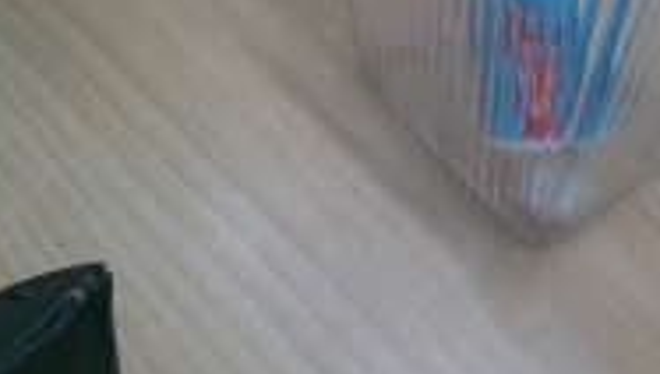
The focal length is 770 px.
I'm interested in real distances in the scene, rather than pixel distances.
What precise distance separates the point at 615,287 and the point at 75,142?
180 millimetres

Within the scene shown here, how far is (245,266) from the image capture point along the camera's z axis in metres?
0.234

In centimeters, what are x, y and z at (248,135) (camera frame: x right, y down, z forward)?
(-2.6, -1.7, 26.3)

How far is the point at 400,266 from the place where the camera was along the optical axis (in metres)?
0.229

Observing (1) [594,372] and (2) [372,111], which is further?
(2) [372,111]

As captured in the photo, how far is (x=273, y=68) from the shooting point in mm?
279

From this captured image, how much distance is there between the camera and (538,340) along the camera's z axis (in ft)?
0.690

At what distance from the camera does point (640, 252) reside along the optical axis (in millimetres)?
224

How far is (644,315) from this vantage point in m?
0.212

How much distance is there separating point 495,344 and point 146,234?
0.111 m

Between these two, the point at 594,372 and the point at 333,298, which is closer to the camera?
the point at 594,372

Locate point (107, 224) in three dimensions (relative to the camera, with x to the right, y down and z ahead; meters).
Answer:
(-0.068, 0.012, 0.246)

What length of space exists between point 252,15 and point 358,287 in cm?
12.2

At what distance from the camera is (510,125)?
20.8 centimetres

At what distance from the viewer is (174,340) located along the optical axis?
0.221 m

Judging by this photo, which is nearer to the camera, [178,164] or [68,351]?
[68,351]

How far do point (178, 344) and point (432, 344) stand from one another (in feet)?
0.235

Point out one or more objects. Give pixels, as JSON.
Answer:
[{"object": "clear ribbed plastic cup", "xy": [591, 68]}]
